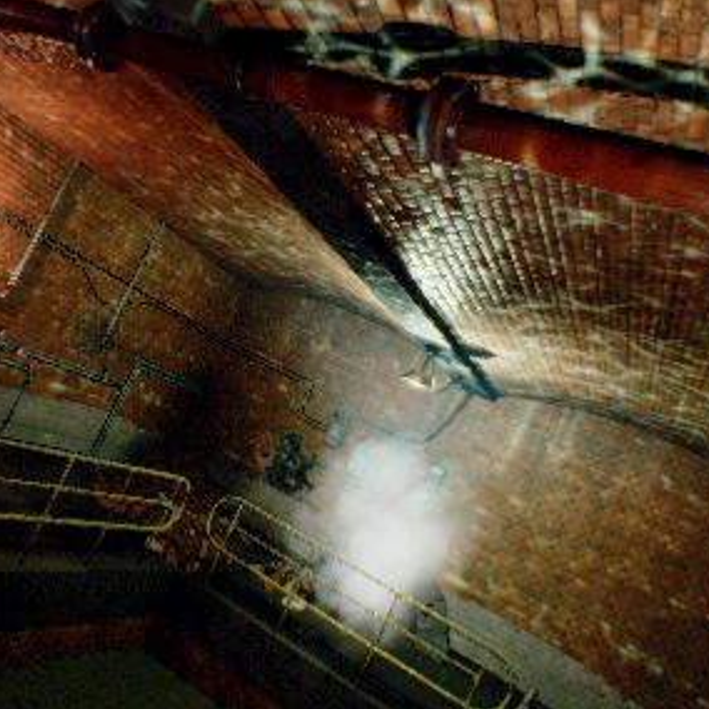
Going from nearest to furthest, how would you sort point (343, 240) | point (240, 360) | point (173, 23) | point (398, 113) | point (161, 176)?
1. point (398, 113)
2. point (173, 23)
3. point (343, 240)
4. point (161, 176)
5. point (240, 360)

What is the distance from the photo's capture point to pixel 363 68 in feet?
13.3

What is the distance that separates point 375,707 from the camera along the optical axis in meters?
10.6

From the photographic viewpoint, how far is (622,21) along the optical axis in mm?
3215

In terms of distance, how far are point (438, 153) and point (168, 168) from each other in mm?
6589

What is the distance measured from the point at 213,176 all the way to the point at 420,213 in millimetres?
3561

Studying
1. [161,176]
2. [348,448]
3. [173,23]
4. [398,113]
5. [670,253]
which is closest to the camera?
[398,113]

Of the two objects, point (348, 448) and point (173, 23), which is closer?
point (173, 23)

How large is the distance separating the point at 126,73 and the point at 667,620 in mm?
10185

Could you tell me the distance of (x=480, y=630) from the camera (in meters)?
12.7

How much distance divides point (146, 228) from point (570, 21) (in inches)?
363

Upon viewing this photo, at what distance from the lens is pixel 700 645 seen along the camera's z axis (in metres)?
11.9

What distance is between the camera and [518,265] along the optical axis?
6.72 meters

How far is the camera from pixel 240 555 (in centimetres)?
1337

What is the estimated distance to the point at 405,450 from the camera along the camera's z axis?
44.4 ft

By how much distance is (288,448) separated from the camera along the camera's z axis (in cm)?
1410

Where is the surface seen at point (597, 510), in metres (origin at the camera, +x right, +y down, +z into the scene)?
(3.37, 2.16, 12.61)

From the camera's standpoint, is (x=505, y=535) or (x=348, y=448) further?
(x=348, y=448)

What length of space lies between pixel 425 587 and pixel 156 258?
21.2 ft

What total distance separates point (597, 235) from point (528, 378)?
595 centimetres

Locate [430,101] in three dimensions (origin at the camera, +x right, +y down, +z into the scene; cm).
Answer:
(29, -105, 328)

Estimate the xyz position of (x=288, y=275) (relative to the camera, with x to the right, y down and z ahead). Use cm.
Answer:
(-117, -136, 1322)

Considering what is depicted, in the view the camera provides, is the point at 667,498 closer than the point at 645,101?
No
